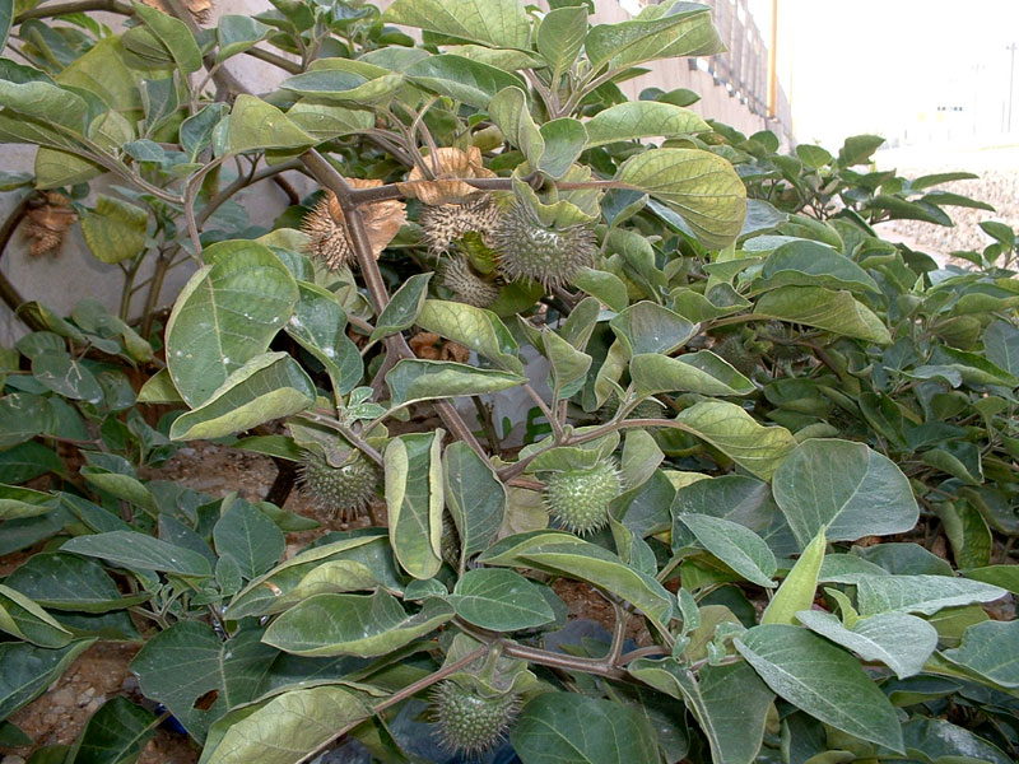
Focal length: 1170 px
<question>between the green leaf at 585,568 and the green spiny seed pod at 541,248 which is further from camera</question>
<answer>The green spiny seed pod</answer>
<question>distance camera the dried brown seed pod at 336,232
In centimeters, please. A rough figure will do.</question>
<answer>62 cm</answer>
<question>What is the distance between the large oval leaf at 354,625 and the green leaf at 585,568, measured point to point in centimeters? A rough figure will do.</question>
<answer>10 cm</answer>
<question>Determine whether the large oval leaf at 354,625 is located at a distance greater than 97 cm from the camera. (Y/N)</question>
<answer>N</answer>
<question>how far the dried brown seed pod at 336,232 from the green spiny seed pod at 541,248
In centimeters, please. A rough figure will do.</question>
<answer>12 cm</answer>
<question>From where this photo was taken, how far away is point 845,529 in centimeters? A rough figure will do.</question>
<answer>54 cm</answer>
<question>How far does the camera sit from point 568,24 in centimeters? A rough figure will do.</question>
<answer>52 cm</answer>
